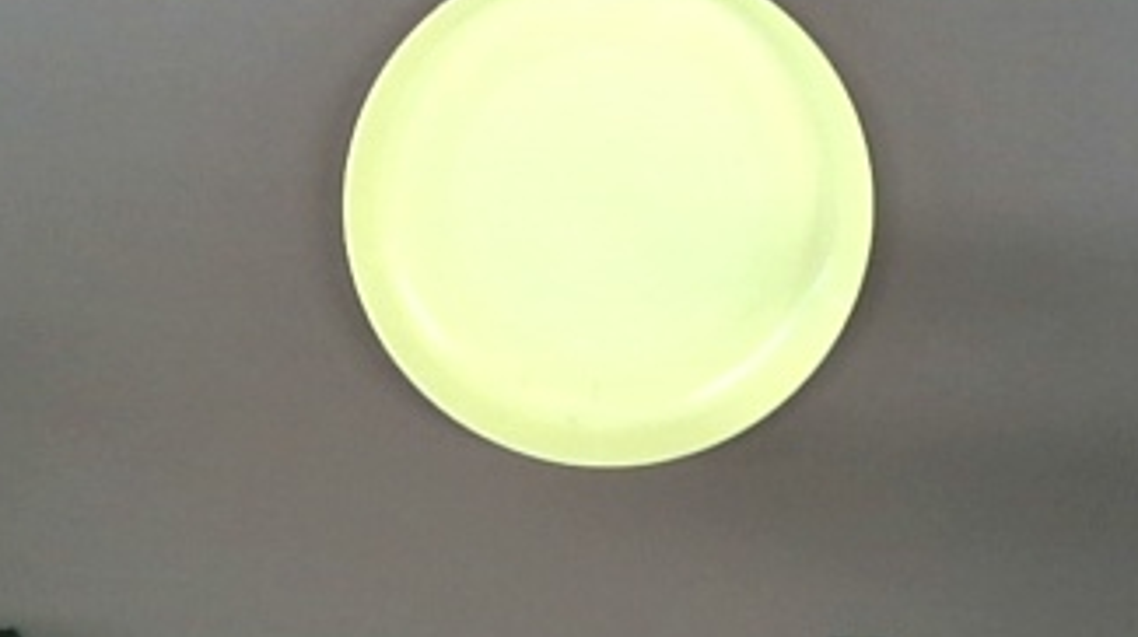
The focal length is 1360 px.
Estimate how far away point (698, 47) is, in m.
0.478
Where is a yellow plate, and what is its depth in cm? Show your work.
Pixel: (611, 162)
Endpoints: (344, 206), (870, 206)
Span in the image = 870 - 344 = 526 px
Real span ≈ 18.6 cm
Depth = focal length * real span / span in the image = 1360 * 18.6 / 526 = 48.1 cm
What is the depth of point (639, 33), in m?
0.479
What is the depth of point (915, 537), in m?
0.502
